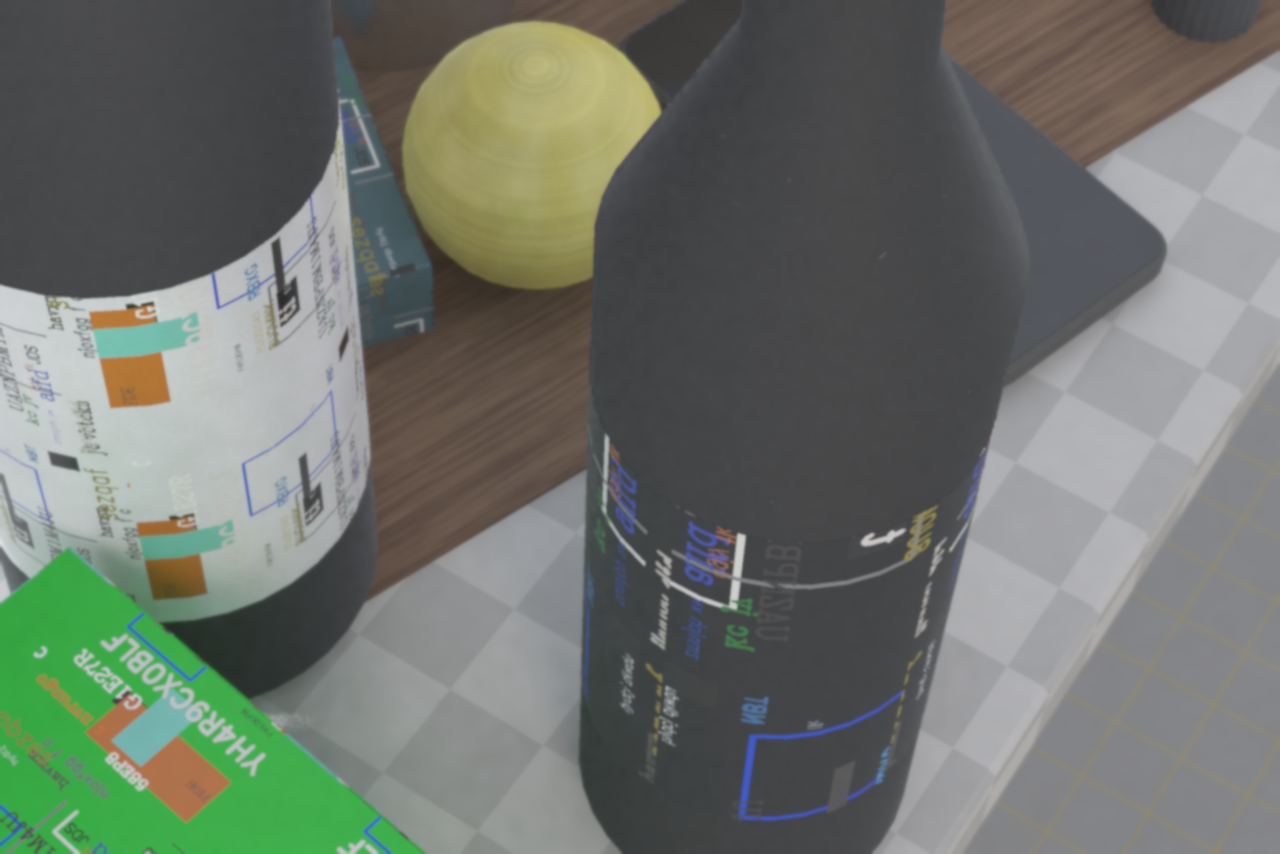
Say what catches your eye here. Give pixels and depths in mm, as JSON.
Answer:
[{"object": "ball", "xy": [523, 149], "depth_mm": 639}]

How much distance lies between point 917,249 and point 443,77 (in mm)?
249

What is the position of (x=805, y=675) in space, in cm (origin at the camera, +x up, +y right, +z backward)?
(-4.8, 3.2, -51.2)

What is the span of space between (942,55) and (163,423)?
183mm

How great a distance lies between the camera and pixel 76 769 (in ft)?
1.712

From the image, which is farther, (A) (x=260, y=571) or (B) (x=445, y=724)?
(B) (x=445, y=724)

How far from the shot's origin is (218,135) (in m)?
0.467

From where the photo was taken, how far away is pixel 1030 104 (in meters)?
0.733

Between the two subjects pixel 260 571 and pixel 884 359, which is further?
pixel 260 571

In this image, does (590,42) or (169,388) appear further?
(590,42)

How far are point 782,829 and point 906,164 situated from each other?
19.2cm

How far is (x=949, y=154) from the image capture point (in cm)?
42.8

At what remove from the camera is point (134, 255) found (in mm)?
482

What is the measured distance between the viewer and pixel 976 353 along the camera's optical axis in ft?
1.471

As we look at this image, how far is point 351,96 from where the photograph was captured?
2.265ft

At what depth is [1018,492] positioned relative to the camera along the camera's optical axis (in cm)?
66.1

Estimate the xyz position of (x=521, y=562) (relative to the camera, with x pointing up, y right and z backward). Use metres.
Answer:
(-0.033, -0.029, -0.645)

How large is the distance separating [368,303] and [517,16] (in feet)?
0.400
